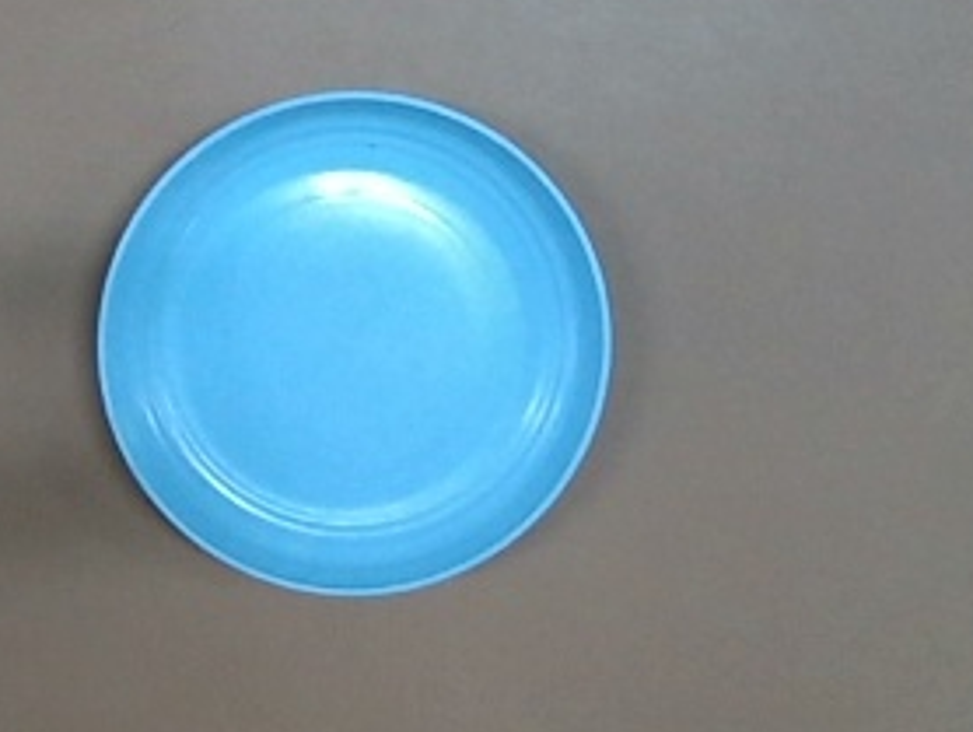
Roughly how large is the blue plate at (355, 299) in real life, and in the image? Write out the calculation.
True size ≈ 19.7 cm
Edges: (99, 343), (610, 343)
Apparent size = 610 - 99 = 511 px
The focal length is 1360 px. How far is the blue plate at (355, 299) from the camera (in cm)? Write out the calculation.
Depth = focal length · true size / apparent size = 1360 · 19.7 / 511 = 52.4 cm
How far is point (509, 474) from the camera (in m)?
0.539
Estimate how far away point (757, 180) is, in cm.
53.5
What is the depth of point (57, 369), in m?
0.545
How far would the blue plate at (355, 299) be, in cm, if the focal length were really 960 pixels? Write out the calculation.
Depth = focal length · true size / apparent size = 960 · 19.7 / 511 = 37.0 cm
